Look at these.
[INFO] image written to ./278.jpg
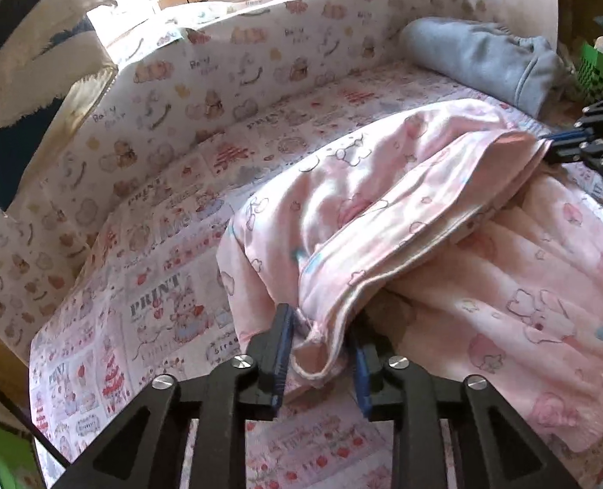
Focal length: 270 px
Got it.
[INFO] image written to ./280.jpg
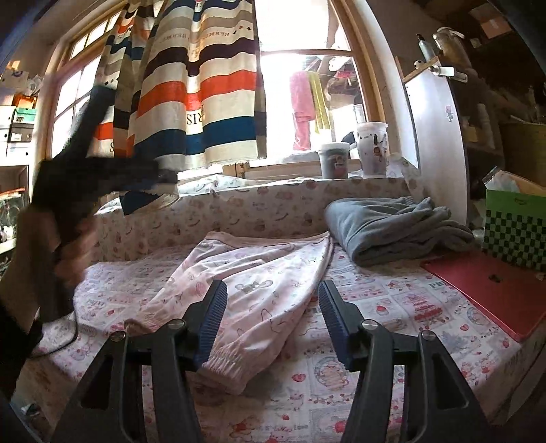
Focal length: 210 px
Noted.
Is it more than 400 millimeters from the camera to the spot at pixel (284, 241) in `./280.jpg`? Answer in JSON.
{"estimate": true}
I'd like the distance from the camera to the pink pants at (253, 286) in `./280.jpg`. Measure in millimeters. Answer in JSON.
{"estimate_mm": 272}
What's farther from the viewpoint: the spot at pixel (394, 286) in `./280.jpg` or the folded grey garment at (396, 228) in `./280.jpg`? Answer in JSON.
{"estimate": "folded grey garment at (396, 228) in `./280.jpg`"}
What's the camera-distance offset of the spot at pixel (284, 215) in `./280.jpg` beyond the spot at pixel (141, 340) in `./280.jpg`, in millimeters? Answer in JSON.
{"estimate_mm": 508}
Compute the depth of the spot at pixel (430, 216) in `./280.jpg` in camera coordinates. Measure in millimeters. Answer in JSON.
{"estimate_mm": 315}
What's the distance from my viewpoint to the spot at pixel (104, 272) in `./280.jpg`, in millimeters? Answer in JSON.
{"estimate_mm": 396}
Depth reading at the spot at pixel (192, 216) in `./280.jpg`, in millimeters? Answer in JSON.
{"estimate_mm": 574}
